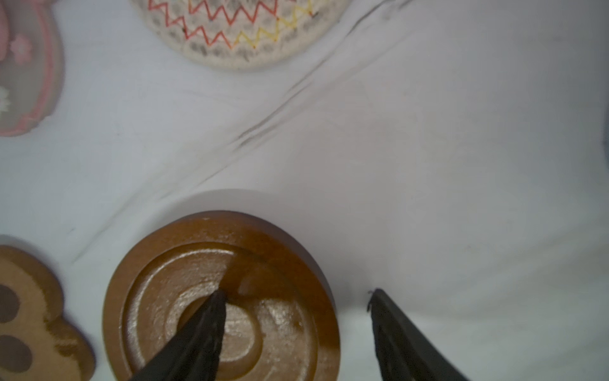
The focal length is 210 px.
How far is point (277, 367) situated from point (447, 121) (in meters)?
0.123

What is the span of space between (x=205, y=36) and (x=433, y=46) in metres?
0.091

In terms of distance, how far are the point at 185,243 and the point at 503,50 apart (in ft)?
0.481

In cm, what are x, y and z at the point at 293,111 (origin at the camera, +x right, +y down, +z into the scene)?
(-0.1, -2.7, 9.1)

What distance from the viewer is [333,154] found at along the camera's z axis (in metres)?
0.091

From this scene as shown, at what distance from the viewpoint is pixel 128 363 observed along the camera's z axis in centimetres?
9.9

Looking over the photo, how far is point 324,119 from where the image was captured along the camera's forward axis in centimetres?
9.0

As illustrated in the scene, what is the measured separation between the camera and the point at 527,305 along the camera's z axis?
9.3cm

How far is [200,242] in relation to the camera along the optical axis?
90 millimetres

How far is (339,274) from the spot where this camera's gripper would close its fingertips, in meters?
0.023

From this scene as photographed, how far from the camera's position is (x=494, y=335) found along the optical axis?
96 millimetres

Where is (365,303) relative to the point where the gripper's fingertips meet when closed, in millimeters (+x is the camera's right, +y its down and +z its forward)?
(33, 3, 4)

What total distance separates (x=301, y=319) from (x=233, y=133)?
81 mm

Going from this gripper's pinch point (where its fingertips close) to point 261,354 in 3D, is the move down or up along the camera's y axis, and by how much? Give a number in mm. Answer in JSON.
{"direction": "down", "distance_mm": 23}

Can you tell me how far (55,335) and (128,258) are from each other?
64mm

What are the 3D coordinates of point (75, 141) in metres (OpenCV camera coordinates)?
(-0.103, -0.017, 0.099)

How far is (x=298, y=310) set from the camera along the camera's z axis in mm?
90

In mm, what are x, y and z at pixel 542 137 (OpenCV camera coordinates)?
(99, -16, 85)

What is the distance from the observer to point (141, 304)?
0.097 metres

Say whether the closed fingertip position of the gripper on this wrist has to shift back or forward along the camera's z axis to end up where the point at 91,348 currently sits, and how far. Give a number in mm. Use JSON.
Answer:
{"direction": "forward", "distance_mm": 18}

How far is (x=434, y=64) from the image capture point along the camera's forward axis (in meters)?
0.085

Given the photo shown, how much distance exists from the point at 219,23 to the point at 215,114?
3.3 cm
